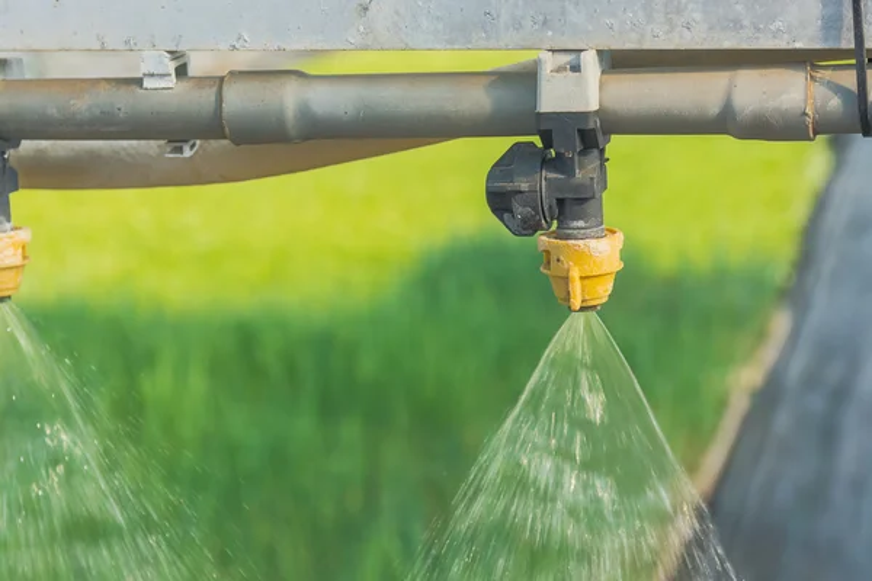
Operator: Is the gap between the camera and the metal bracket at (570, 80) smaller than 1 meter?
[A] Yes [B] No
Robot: A
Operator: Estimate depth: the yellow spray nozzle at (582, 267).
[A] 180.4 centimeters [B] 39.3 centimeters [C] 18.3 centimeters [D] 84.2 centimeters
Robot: D
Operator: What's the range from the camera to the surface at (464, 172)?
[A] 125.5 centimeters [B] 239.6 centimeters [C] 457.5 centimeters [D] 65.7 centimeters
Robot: A
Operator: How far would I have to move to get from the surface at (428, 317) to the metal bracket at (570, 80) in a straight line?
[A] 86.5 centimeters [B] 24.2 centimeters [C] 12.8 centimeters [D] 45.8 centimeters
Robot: D
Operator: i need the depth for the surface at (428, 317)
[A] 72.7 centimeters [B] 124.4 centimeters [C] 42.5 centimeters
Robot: B
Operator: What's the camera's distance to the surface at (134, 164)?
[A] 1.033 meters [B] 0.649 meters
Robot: A
